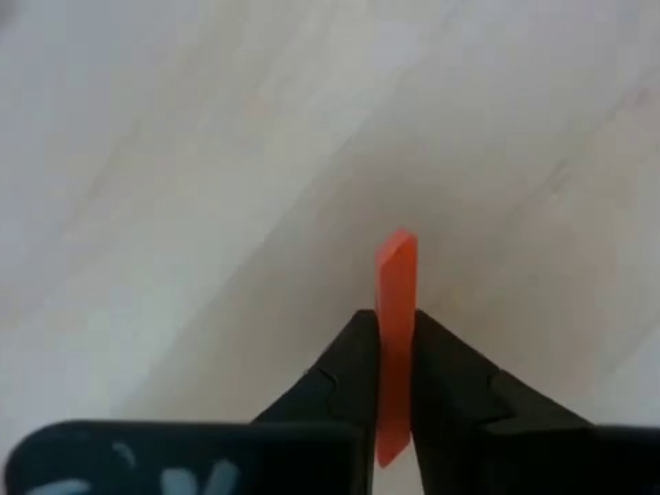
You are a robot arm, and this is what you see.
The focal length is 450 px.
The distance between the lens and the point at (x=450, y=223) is 12.0 cm.
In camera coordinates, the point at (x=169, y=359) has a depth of 12.6 cm.
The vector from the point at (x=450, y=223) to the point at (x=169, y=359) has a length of 8.7 cm.
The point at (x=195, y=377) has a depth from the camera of 12.6 cm.
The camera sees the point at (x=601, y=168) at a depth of 11.7 cm.
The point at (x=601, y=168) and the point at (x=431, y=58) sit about 5.4 cm from each other.
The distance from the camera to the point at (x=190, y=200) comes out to 12.4 cm.
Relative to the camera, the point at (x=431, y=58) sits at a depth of 11.8 cm.
